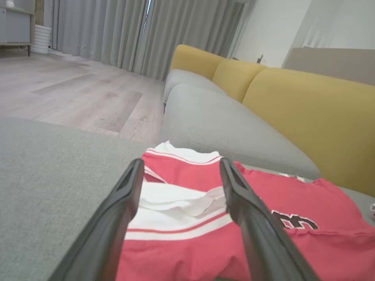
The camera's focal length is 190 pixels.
The spot at pixel (258, 104) and the yellow backrest at (321, 124) are 0.59 metres apart.
The extra depth of the yellow backrest at (321, 124) over the jersey at (185, 250) is 0.65 metres.
Relative to the camera, the spot at pixel (79, 11) sits at a depth of 3.01 metres.
The distance between the camera and the spot at pixel (143, 123) comes out to 1.46 metres.
